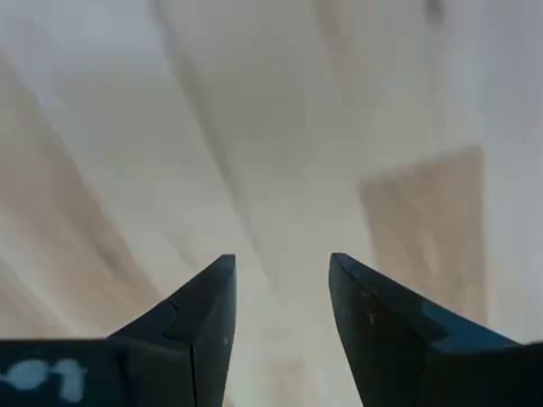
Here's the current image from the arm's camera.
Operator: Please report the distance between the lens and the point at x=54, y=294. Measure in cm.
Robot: It's roughly 14.0 cm from the lens.
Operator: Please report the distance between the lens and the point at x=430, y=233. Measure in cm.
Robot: It's roughly 15.2 cm from the lens.
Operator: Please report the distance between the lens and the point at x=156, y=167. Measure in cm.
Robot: It's roughly 12.2 cm from the lens.
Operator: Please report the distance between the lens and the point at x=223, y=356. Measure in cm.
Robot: It's roughly 8.1 cm from the lens.
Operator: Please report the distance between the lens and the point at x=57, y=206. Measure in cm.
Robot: It's roughly 12.3 cm from the lens.
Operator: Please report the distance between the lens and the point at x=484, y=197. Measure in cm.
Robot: It's roughly 14.7 cm from the lens.
